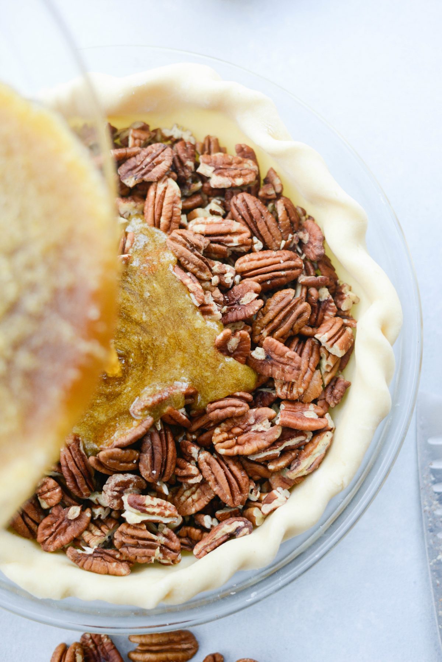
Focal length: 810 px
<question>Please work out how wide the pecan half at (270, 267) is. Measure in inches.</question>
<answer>~0.7 inches</answer>
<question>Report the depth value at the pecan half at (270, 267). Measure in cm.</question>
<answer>~36.3 centimetres</answer>
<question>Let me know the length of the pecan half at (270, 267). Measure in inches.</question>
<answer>~1.2 inches</answer>
